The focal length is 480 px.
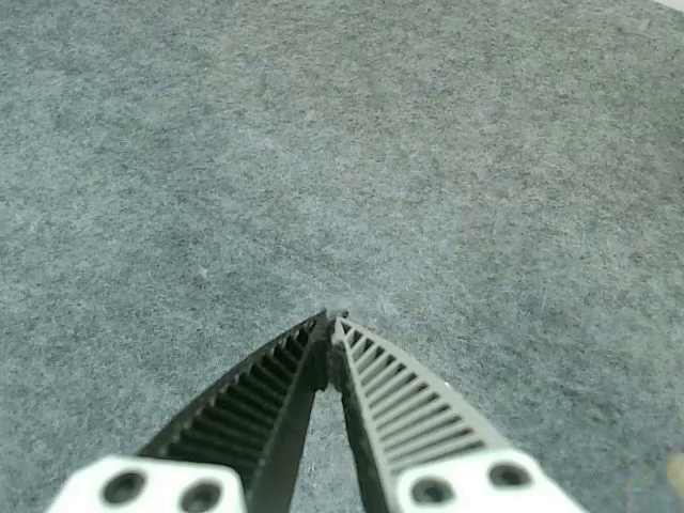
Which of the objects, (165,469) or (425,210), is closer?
(165,469)

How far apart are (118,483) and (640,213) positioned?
27.2 centimetres

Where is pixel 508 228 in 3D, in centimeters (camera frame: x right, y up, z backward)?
(8.6, 1.5, -24.7)

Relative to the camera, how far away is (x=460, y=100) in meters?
0.29

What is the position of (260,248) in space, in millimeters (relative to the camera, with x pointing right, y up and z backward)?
(-39, 4, -236)

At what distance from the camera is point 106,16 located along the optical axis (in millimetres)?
304

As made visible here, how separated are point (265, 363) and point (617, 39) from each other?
33.4 centimetres

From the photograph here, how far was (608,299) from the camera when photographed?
232 millimetres

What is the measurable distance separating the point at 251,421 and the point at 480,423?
0.04 meters

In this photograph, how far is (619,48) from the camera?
1.033 ft

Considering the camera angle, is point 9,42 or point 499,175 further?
point 9,42

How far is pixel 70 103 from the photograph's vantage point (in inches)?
10.67

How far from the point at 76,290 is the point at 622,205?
276 millimetres

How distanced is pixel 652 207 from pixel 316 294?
0.18 m

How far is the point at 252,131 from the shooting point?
0.27 metres

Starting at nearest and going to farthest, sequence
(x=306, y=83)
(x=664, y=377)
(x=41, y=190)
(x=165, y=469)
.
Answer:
(x=165, y=469) < (x=664, y=377) < (x=41, y=190) < (x=306, y=83)

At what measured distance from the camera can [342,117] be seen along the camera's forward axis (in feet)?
0.90

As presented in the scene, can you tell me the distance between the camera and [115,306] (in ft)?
0.72

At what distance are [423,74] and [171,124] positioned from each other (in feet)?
0.50

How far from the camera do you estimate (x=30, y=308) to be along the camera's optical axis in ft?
0.71

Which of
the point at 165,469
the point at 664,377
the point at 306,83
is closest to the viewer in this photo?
the point at 165,469

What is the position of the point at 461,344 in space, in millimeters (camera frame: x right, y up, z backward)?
(54, -40, -217)

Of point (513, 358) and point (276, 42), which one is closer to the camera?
point (513, 358)
